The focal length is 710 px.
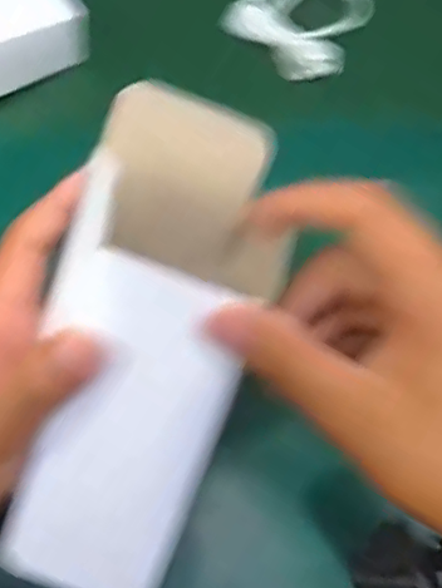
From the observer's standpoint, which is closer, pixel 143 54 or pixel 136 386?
pixel 136 386

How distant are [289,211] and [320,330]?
0.055 m

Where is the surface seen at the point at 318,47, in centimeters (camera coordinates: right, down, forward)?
(6.3, -16.2, 47.0)

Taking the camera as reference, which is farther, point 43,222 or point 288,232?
point 43,222

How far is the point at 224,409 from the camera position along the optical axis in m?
0.268

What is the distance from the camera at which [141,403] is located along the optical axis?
0.883 ft

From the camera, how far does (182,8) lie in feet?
2.261

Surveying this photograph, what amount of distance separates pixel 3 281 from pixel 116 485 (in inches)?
3.73

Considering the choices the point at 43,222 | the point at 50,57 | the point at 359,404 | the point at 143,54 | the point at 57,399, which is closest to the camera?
the point at 359,404

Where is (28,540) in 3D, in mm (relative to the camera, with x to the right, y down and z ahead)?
(-78, 100, 283)

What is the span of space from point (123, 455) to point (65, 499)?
31 mm

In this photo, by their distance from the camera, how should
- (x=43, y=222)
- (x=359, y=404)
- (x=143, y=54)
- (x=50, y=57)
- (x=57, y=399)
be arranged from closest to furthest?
(x=359, y=404)
(x=57, y=399)
(x=43, y=222)
(x=50, y=57)
(x=143, y=54)

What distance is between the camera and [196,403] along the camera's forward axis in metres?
0.267

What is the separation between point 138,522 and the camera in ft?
0.918

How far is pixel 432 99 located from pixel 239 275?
338 millimetres

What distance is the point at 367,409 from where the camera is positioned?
0.237 m

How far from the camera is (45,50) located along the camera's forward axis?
0.446 metres

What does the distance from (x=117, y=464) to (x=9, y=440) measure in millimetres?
43

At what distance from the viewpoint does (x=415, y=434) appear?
0.771ft

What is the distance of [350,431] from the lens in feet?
0.783

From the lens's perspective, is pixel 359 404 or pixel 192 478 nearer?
pixel 359 404

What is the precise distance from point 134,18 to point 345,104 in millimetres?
233

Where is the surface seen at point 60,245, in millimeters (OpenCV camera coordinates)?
(-65, -20, 286)
